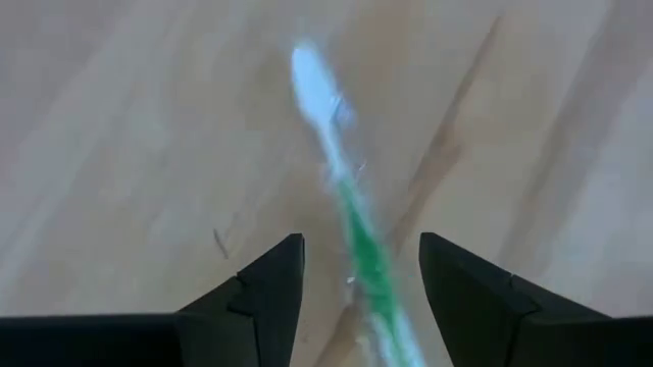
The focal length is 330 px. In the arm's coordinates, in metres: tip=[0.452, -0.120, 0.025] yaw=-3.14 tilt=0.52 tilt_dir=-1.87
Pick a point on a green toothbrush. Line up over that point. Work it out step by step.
Green toothbrush: at (356, 240)
Going straight down, the gripper lands at: (343, 243)
Offset right in the image ~ 0.006 m
Offset up in the image ~ 0.002 m
Image right, in the arm's axes = (cos(yaw), sin(yaw)) = (cos(-3.14), sin(-3.14)) = (-1.000, -0.002)
Image up, in the arm's axes = (-sin(yaw), cos(yaw)) = (0.002, -1.000)
Move = offset right * image right + offset up * image up = 0.006 * (-1.000, -0.002) + 0.002 * (0.002, -1.000) = (-0.006, -0.002) m
Goal = tip + move = (0.452, -0.120) + (-0.006, -0.002) = (0.446, -0.122) m
Length of the move = sqrt((-0.006)**2 + (-0.002)**2) = 0.006 m
Lined up before moving (within 0.02 m)? 0.006 < 0.02, so yes
